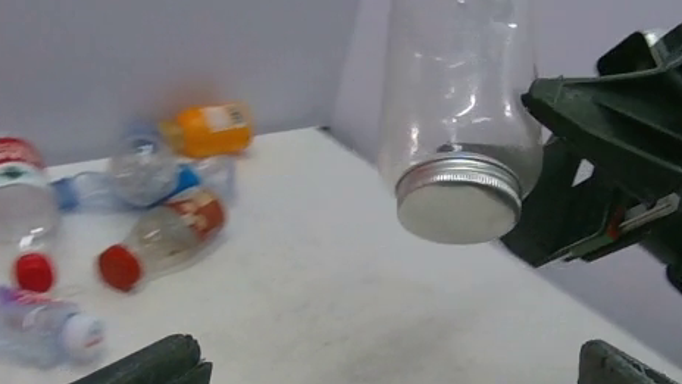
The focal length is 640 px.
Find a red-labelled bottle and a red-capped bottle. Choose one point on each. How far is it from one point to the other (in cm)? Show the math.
Red-labelled bottle: pixel (177, 228), depth ~ 61.6 cm
Red-capped bottle: pixel (12, 189), depth ~ 56.2 cm
Gap in the image plane ~ 13.2 cm
Depth gap = 61.6 - 56.2 = 5.4 cm
Straight-line distance = sqrt(gap in the image plane**2 + depth gap**2) = sqrt(13.2**2 + 5.4**2) = 14.3 cm
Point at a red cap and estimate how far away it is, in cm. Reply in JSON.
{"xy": [121, 269], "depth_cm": 57.1}
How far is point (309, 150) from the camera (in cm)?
93.9
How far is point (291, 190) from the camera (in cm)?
83.4
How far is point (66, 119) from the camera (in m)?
0.709
